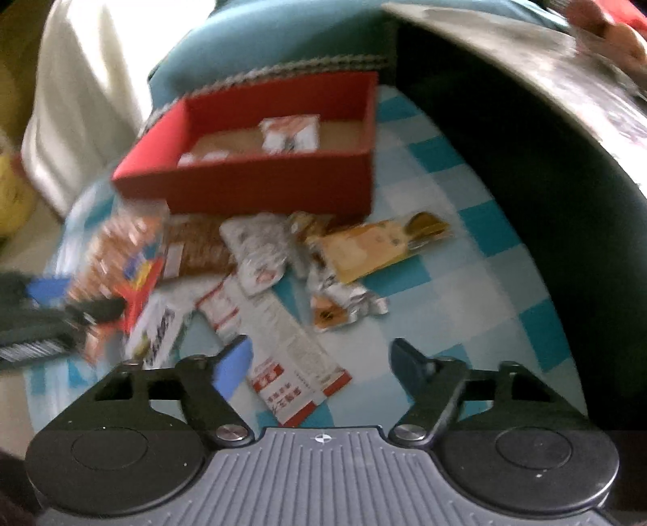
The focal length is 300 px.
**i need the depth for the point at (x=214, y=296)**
about 24.2 cm

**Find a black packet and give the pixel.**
black packet not visible

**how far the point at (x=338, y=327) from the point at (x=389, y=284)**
about 5.4 cm

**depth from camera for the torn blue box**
not in frame

